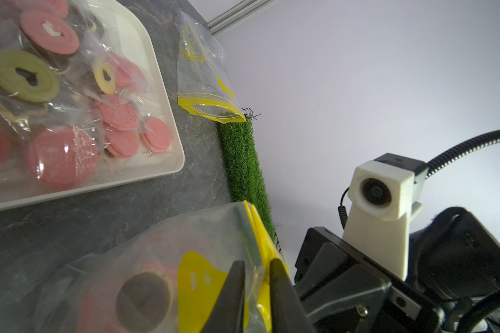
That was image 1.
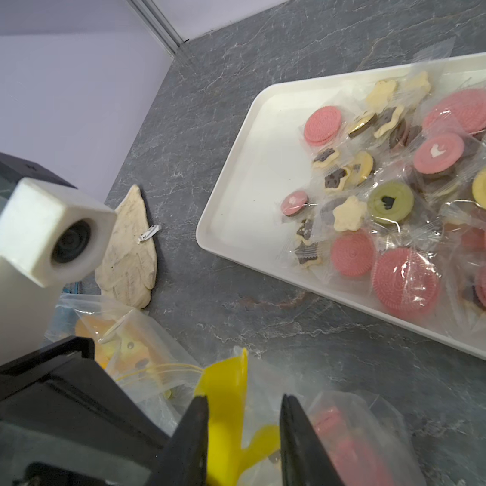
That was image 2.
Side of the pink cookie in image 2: right.
